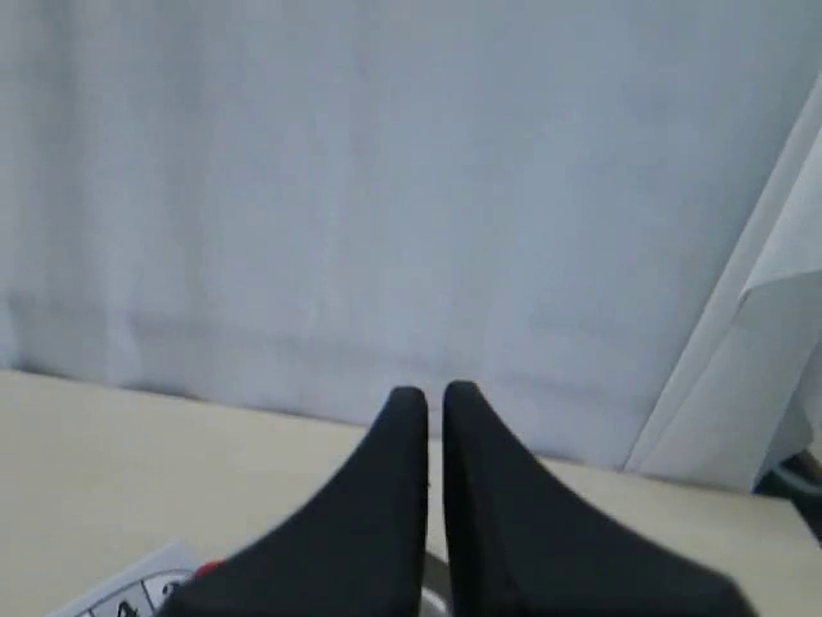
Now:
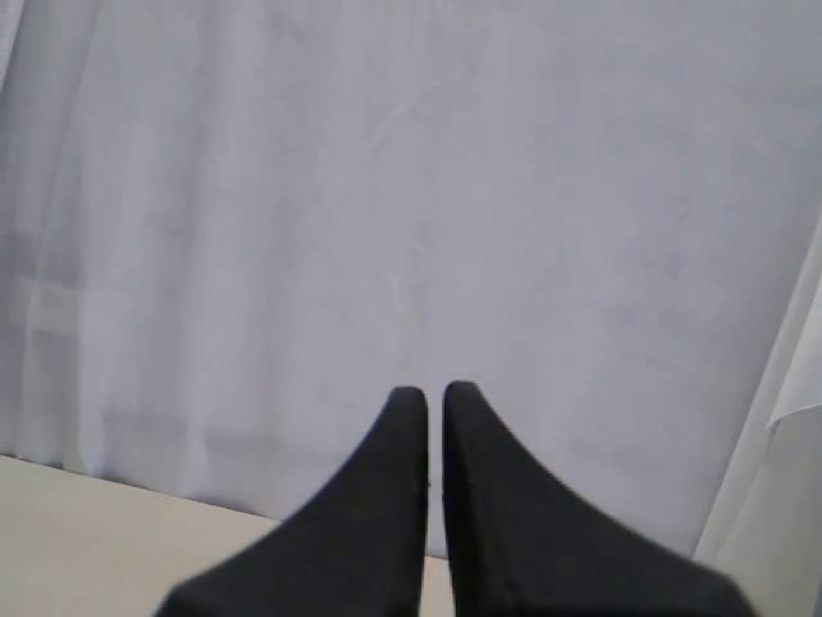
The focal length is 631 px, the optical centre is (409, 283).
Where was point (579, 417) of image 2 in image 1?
[541, 290]
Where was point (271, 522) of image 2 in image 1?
[213, 406]
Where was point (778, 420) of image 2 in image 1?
[751, 289]
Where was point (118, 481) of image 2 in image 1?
[37, 371]
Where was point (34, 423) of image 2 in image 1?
out of view
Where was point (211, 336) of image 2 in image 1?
[117, 211]
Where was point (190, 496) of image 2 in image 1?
[119, 384]
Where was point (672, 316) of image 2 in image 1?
[649, 178]
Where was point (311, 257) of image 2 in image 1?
[227, 115]
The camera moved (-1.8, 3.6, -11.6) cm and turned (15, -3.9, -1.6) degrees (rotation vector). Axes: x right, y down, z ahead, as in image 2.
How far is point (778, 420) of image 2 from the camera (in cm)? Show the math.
Match in image 1: (751, 289)
Lens distortion: small
Without the rotation = (751, 289) rotated by (-15, 3.9, 1.6) degrees = (822, 474)
Shift in y = 474 - 420 = 54 px
Pixels from centre = 474 - 283 = 191 px
Depth = (focal length * move down - pixels from centre * move ahead) / shift = (631 * 3.6 - 191 * (-11.6)) / 54 = (2271.6 - (-2215.6)) / 54 = 4487.2 / 54 = 83.1 cm
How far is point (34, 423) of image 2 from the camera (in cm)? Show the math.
Match in image 1: out of view, so can't triangulate
Depth ~ 98.1 cm
